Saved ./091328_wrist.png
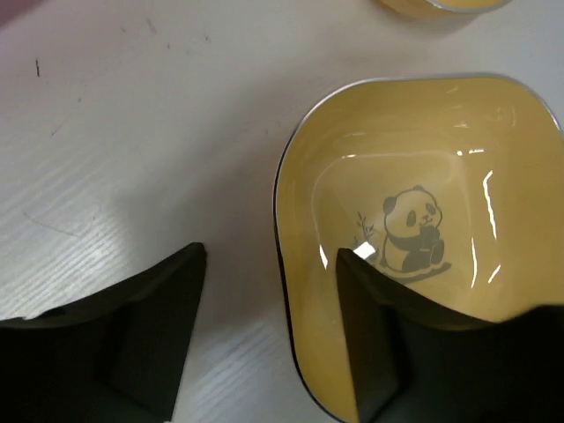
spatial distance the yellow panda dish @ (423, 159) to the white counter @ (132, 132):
14cm.
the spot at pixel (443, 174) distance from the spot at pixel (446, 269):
5cm.
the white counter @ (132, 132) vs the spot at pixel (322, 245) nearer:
The white counter @ (132, 132).
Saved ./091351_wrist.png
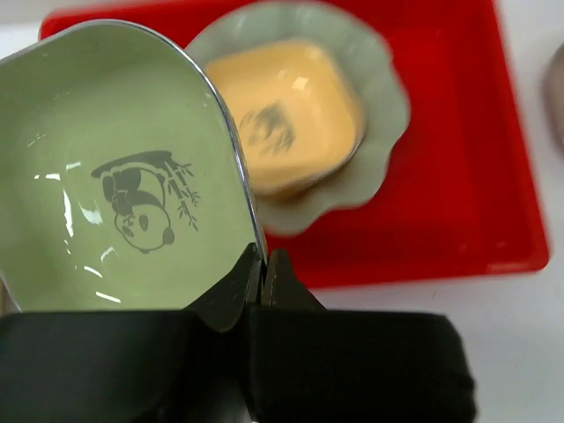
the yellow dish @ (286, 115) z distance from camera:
36cm.
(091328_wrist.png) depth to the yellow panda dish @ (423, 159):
18cm.
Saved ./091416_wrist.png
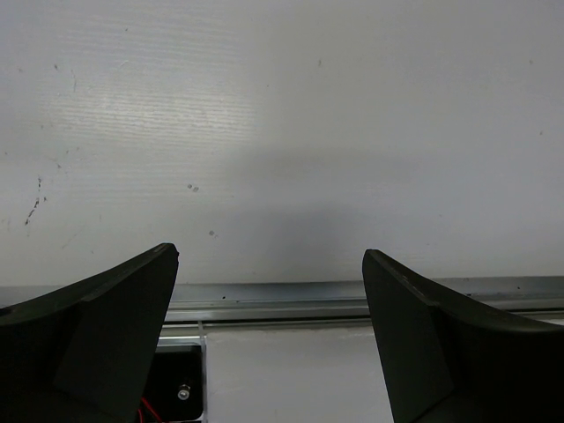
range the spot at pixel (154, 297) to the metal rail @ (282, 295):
19cm.
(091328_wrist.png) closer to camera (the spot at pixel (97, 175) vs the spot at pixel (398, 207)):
The spot at pixel (97, 175).
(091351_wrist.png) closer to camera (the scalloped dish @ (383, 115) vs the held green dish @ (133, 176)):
The held green dish.
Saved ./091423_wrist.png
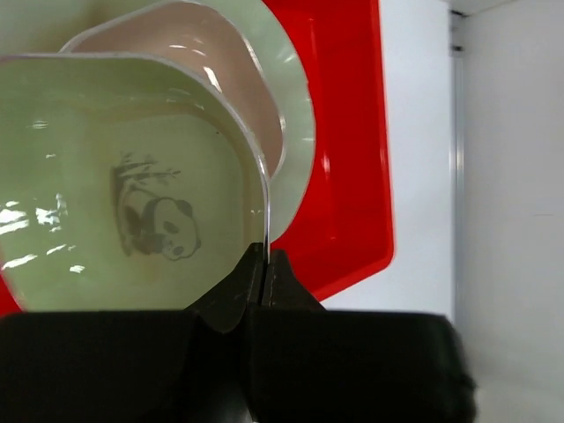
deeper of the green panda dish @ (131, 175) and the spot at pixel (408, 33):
The spot at pixel (408, 33).
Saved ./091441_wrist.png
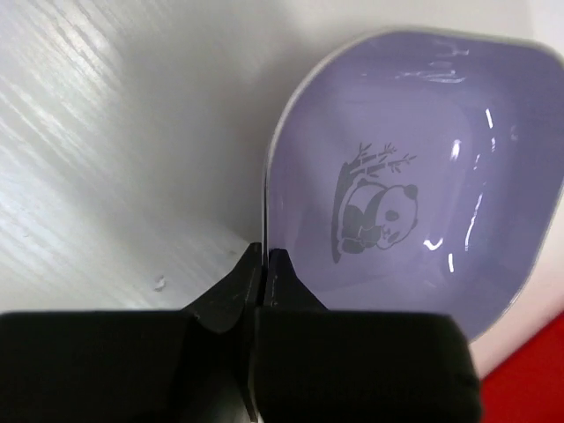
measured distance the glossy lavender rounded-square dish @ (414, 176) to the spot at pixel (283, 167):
7cm.
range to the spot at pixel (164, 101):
12cm.
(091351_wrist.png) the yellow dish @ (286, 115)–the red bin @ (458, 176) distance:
19cm.
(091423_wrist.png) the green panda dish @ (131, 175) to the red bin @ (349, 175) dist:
27cm.
